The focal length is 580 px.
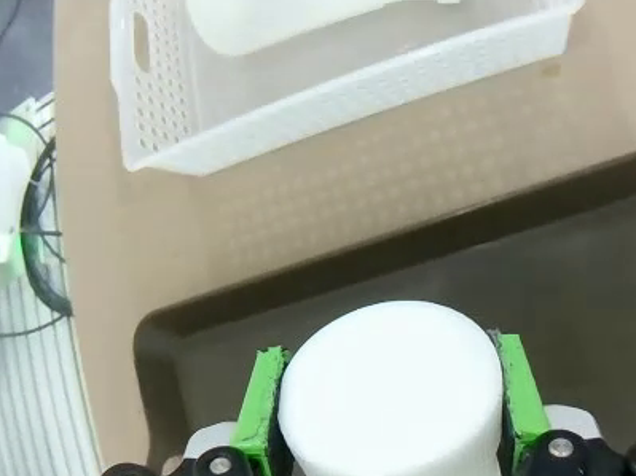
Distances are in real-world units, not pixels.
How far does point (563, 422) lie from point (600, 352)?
0.712 ft

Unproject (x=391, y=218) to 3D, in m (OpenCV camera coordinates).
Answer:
(0.046, -0.012, 0.358)

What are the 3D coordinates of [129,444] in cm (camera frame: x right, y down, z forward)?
(-15.1, 16.0, 41.9)

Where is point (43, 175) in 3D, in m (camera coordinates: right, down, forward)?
(-0.353, -0.080, 0.683)

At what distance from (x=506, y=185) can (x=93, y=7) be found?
42.5 cm

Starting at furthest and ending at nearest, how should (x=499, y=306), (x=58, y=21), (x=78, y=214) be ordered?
1. (x=58, y=21)
2. (x=78, y=214)
3. (x=499, y=306)

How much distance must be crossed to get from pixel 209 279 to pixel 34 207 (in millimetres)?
401

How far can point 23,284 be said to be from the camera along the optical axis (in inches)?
27.12

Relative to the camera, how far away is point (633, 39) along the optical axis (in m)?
0.31

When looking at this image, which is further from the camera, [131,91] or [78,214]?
[78,214]

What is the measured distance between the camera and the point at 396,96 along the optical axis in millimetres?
342

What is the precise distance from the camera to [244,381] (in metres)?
0.38

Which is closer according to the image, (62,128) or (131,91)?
(131,91)

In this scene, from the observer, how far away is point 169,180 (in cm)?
43.4

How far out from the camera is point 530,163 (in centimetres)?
32.8

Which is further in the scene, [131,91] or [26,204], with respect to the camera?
[26,204]

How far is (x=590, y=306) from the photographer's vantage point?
0.983ft

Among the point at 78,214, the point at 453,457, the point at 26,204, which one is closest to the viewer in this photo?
the point at 453,457

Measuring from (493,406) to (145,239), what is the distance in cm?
36.7

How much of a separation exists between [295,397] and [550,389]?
0.757ft

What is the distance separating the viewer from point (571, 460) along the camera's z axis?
3.56 inches

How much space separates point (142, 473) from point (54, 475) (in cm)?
66.3

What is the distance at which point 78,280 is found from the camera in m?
0.46
